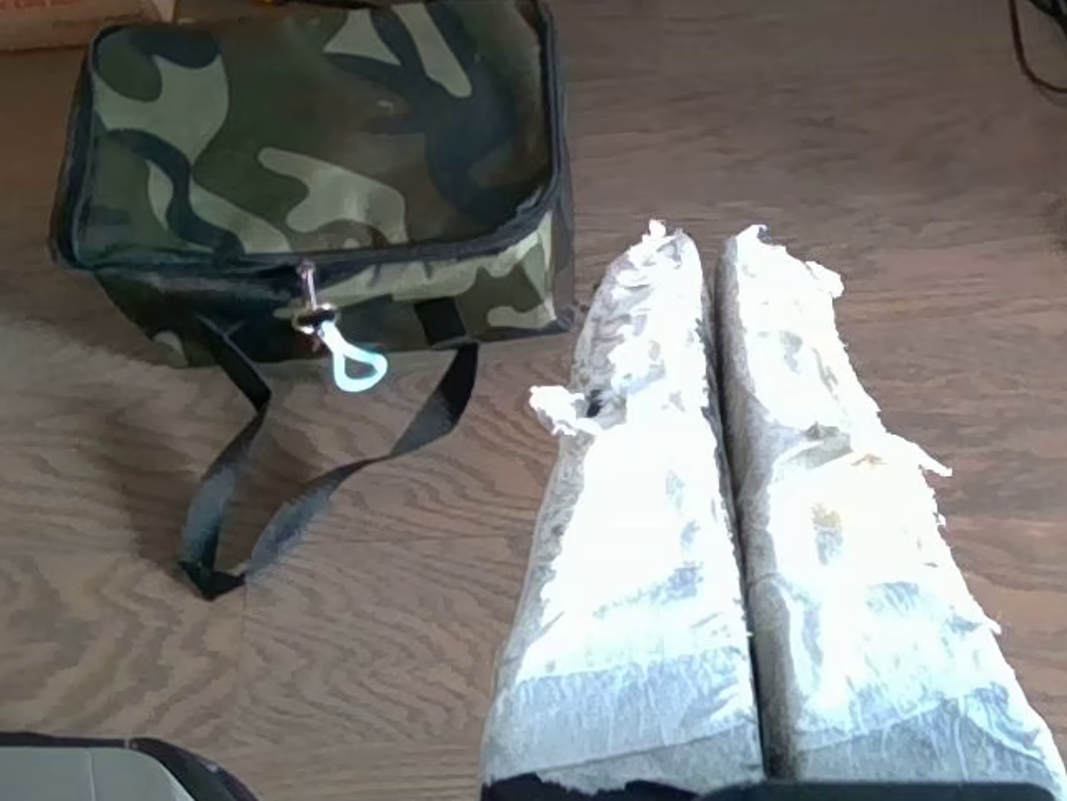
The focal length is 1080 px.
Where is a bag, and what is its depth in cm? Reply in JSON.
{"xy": [312, 192], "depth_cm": 66.4}
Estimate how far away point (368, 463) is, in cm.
71.7
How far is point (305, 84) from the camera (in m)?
0.688
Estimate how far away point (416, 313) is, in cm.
69.5
